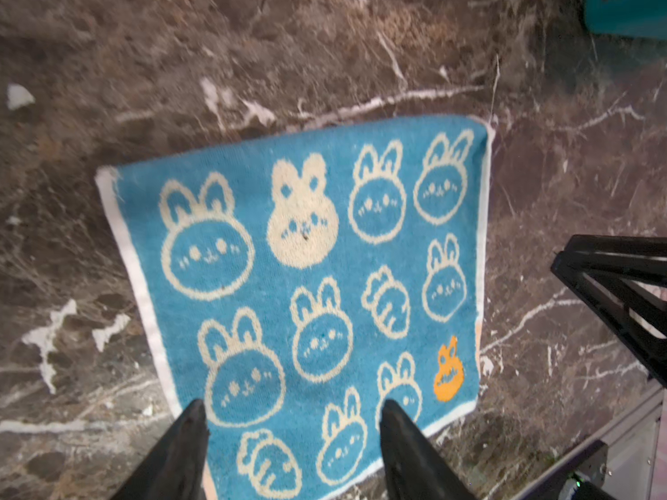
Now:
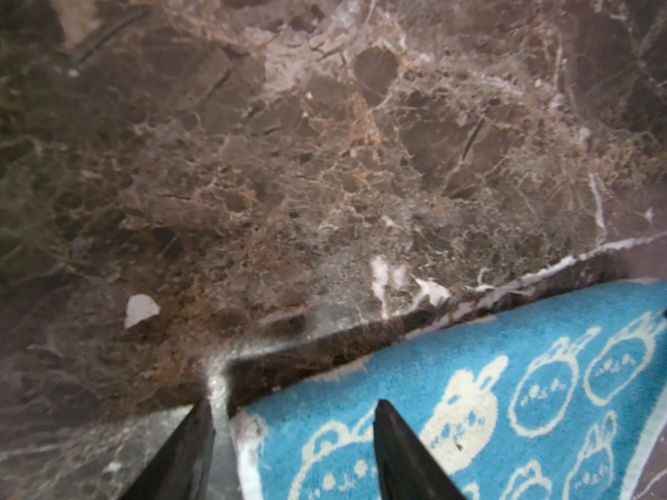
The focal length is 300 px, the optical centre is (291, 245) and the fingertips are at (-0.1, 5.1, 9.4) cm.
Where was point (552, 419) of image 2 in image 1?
[390, 229]
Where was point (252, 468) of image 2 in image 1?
[110, 197]
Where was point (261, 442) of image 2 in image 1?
[115, 181]
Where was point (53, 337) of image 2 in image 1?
out of view
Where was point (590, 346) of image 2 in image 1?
[405, 166]
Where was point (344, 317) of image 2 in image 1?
[186, 123]
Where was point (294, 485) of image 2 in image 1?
[164, 249]
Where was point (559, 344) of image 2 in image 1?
[367, 152]
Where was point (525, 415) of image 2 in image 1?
[364, 223]
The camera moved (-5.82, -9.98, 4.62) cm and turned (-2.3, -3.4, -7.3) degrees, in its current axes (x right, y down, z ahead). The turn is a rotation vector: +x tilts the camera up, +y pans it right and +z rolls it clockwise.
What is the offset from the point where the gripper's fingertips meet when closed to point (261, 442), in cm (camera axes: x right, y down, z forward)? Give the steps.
Match in image 1: (115, 181)
Lens distortion: small
Without the rotation = (115, 181) rotated by (2.3, 3.4, 7.3) degrees = (146, 150)
Parallax in y = 150 − 442 = -292 px
Pixels from centre = 150 − 245 = -95 px
Depth = (focal length × move down − pixels from centre × move ahead) / parallax = (300 × (-9.98) − (-95) × 4.62) / (-292) = (-2994 − (-438.9)) / (-292) = -2555.1 / (-292) = 8.8 cm
Right of the camera ≈ -0.9 cm
Down from the camera ≈ 5.4 cm
Offset = (right, down, depth) − fingertips = (-0.9, 5.4, 8.8) − (-0.1, 5.1, 9.4) = (-0.8, 0.3, -0.6) cm
Between the fingers? yes
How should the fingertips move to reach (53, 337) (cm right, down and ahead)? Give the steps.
Match in image 1: out of view, so can't triangulate
Depth by eye ≈ 8.4 cm
Right of the camera ≈ -6.7 cm
Down from the camera ≈ 2.4 cm
Offset = (right, down, depth) − fingertips = (-6.7, 2.4, 8.4) − (-0.1, 5.1, 9.4) = (-6.6, -2.7, -1.0) cm
Between the fingers? no
